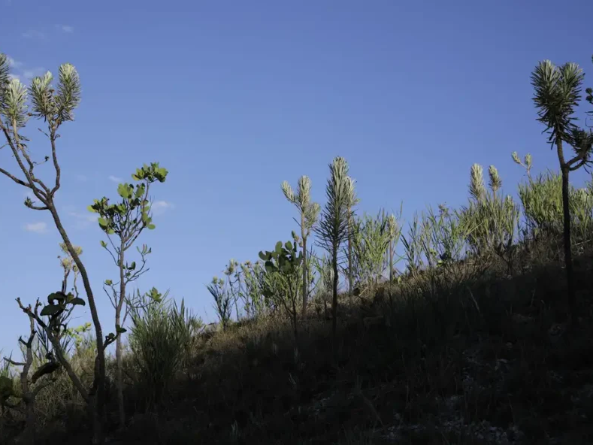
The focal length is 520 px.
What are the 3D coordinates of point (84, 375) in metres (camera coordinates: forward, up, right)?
(7.20, -2.11, -2.93)

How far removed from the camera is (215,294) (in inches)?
380

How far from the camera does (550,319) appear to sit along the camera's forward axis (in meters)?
4.54

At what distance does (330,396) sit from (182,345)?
3.11 meters

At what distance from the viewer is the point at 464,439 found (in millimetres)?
3179

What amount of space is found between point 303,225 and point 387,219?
1683mm

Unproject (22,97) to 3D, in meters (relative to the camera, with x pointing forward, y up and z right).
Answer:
(5.31, 1.27, -2.79)

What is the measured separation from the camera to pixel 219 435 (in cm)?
437

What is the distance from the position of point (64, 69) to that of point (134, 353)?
11.0 ft

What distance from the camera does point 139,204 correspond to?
559cm

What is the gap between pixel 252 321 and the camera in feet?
30.4

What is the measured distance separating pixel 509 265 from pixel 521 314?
134cm

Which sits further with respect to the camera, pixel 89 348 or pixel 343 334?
pixel 89 348

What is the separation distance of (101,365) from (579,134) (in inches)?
188

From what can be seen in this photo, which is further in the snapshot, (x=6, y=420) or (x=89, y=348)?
(x=89, y=348)

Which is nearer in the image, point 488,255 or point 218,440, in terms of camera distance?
point 218,440

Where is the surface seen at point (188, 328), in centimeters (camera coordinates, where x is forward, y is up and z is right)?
(750, -153, -156)

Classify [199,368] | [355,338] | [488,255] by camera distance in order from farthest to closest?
[488,255] > [199,368] > [355,338]

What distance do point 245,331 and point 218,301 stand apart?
172 cm

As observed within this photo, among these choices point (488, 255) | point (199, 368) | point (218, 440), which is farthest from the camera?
point (488, 255)

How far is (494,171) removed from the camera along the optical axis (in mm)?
10739

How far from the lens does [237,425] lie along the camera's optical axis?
176 inches

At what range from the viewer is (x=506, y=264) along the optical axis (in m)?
7.00
